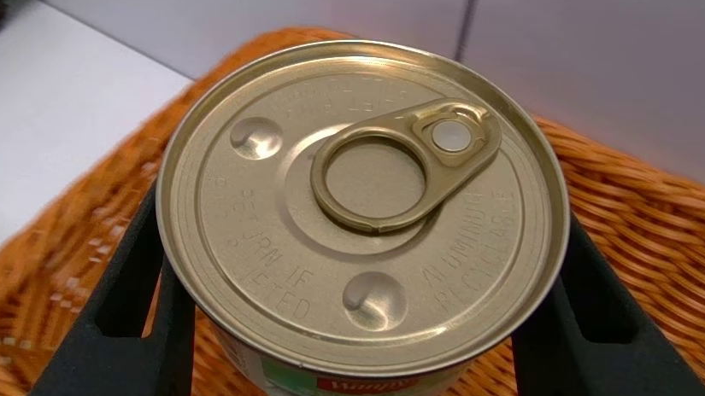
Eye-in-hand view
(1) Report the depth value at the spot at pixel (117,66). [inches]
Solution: 14.8 in
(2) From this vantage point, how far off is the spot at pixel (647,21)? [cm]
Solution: 18.6 cm
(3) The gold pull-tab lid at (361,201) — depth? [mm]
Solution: 91 mm
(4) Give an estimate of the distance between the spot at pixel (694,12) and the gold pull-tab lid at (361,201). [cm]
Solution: 14.5 cm
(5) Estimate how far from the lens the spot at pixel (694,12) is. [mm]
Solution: 178 mm
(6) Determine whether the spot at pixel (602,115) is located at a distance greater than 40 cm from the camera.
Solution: no
